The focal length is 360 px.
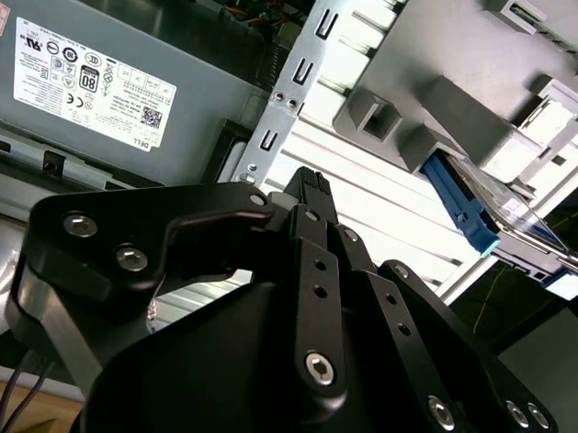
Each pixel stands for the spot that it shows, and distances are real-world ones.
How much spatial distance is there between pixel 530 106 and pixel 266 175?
292 millimetres

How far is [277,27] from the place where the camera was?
29.2 centimetres

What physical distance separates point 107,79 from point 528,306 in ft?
6.415

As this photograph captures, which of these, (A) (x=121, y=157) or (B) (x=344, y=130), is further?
(B) (x=344, y=130)

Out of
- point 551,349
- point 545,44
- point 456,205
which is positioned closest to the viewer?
point 456,205

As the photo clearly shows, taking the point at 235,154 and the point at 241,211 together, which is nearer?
the point at 241,211

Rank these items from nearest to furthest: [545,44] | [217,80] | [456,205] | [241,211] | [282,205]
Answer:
[241,211], [282,205], [217,80], [456,205], [545,44]

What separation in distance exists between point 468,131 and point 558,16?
14.2cm

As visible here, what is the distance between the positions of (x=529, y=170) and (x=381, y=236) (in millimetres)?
168

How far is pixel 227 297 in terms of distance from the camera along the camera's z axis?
82 millimetres

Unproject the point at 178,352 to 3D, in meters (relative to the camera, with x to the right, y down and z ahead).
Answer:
(-0.019, 0.024, 0.063)

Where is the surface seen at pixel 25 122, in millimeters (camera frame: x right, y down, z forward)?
(-144, -52, 195)

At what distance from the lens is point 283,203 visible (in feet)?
0.445

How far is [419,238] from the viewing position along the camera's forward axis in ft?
1.448

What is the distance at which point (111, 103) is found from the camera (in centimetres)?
19.0

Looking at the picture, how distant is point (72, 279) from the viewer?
0.068m

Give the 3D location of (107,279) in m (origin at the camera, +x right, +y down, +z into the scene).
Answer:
(-0.033, 0.012, 0.066)

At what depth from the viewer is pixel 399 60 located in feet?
1.055

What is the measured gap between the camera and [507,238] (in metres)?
0.244

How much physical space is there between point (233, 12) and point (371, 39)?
12.1 centimetres

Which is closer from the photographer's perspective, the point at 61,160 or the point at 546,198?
the point at 61,160

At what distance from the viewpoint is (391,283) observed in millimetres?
104

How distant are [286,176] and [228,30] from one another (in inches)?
6.15
